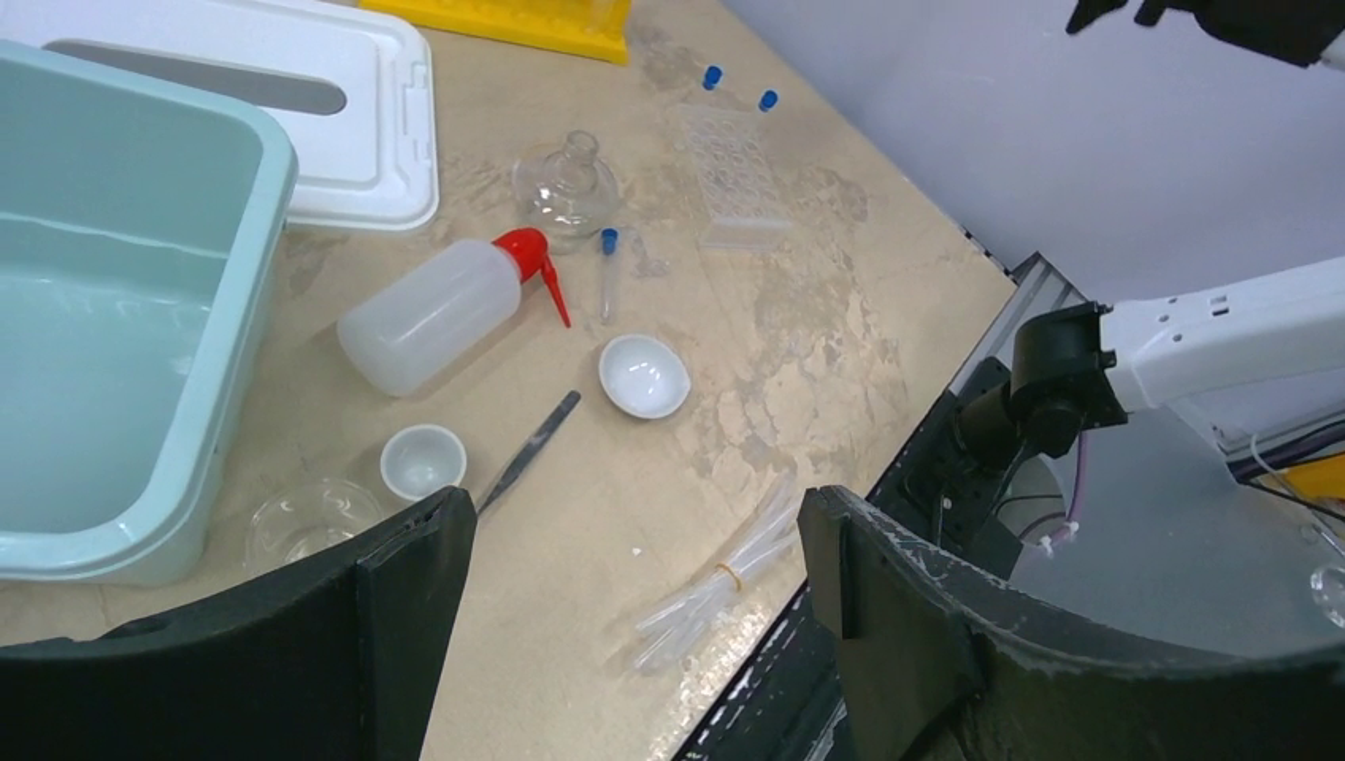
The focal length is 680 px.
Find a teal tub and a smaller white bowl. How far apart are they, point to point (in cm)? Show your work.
Teal tub: pixel (146, 165), depth ≈ 32.2 cm
Smaller white bowl: pixel (641, 371), depth ≈ 48.2 cm
Difference in the image plane ≈ 24.6 cm
Depth difference = 48.2 − 32.2 = 16.0 cm
Straight-line distance = √(difference in the image plane² + depth difference²) = √(24.6² + 16.0²) = 29.3 cm
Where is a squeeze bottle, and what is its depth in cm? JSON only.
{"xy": [408, 332], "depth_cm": 39.0}
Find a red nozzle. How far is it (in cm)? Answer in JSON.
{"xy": [521, 241], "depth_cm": 45.8}
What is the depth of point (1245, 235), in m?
0.622
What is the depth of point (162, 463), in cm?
23.1
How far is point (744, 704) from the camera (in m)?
0.413
